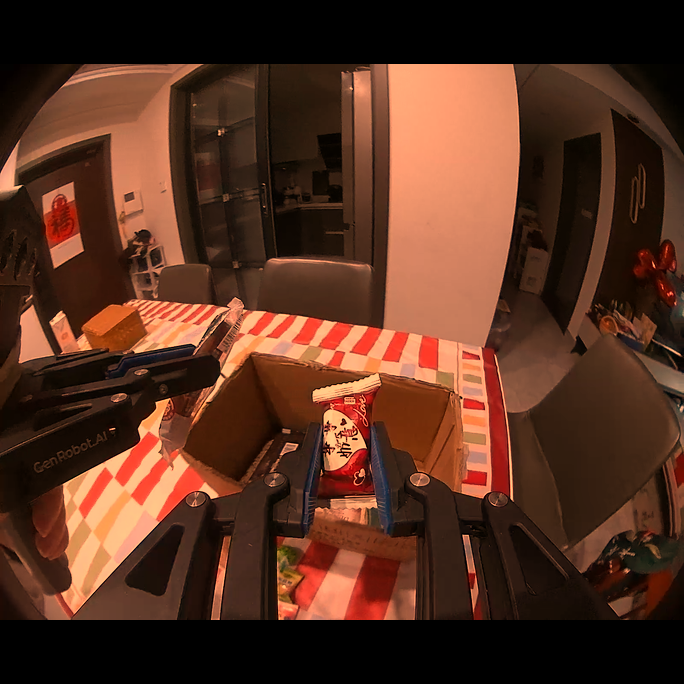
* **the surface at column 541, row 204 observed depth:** 2287 mm
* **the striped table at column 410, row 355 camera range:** 539 mm
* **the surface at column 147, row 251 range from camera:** 1550 mm
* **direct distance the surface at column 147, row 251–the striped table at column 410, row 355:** 2189 mm
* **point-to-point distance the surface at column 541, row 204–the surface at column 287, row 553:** 4020 mm
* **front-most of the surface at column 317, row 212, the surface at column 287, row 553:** the surface at column 287, row 553
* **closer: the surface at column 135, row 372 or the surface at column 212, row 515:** the surface at column 212, row 515
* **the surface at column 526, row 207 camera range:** 2559 mm
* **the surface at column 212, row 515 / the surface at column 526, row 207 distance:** 4157 mm
